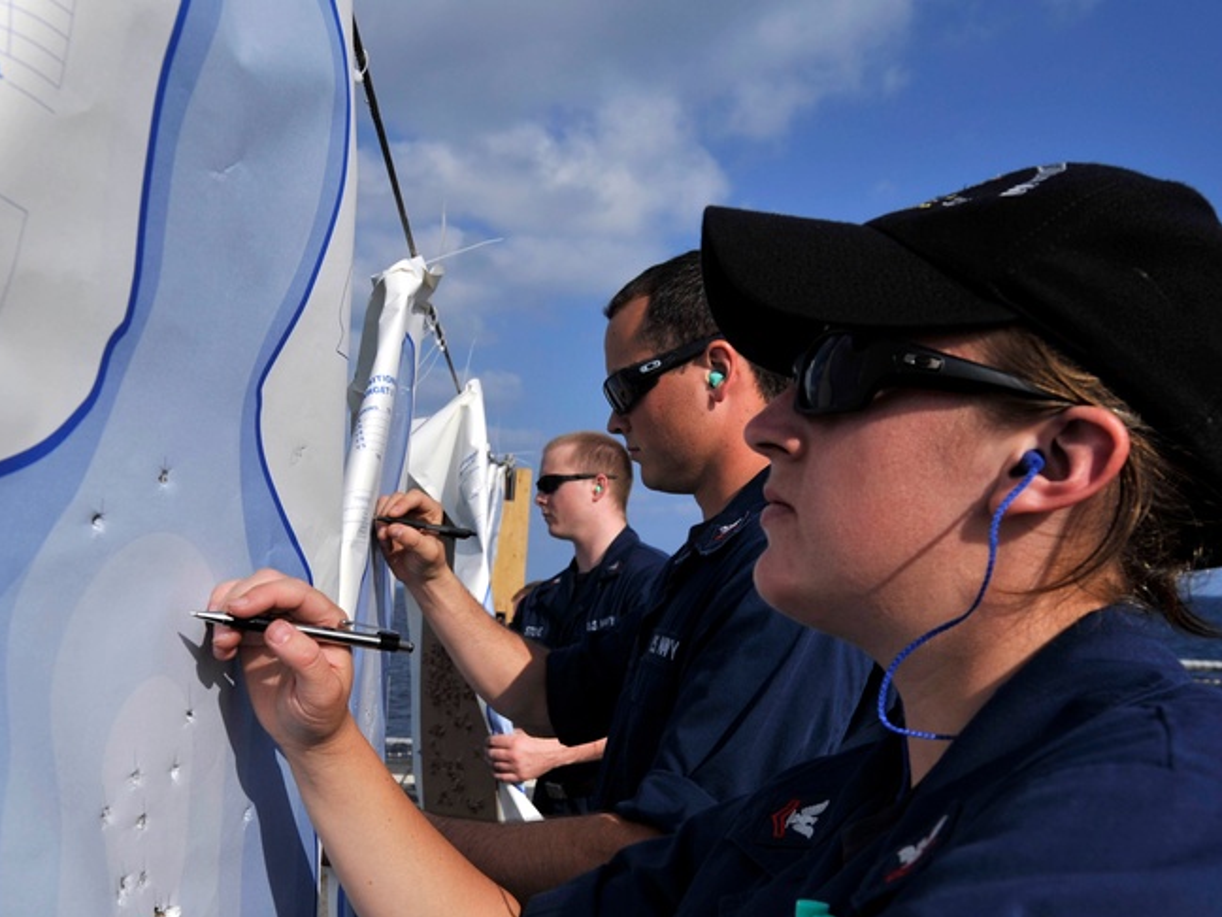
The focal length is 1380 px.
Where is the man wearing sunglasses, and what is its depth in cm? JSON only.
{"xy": [670, 659], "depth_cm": 120.4}
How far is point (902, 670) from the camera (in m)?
0.685
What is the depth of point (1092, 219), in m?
0.604
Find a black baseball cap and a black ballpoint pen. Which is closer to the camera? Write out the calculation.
Black baseball cap: at (1077, 299), depth ≈ 59.4 cm
Black ballpoint pen: at (313, 631), depth ≈ 78.4 cm
Compare the depths: 59.4 < 78.4
Closer: black baseball cap
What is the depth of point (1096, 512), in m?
0.631
